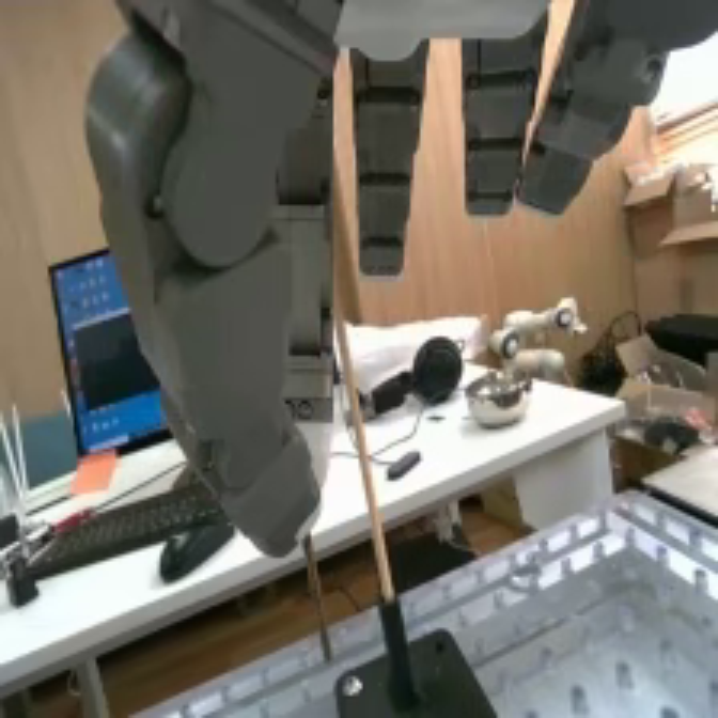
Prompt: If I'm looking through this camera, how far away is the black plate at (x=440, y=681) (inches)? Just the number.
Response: 9

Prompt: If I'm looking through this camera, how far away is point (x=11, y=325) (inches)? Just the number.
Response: 92

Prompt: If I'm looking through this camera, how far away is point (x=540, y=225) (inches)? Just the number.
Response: 109

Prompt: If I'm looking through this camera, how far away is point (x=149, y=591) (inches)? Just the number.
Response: 22

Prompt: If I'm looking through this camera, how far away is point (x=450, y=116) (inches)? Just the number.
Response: 101

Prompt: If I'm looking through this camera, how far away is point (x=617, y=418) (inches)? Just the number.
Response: 26

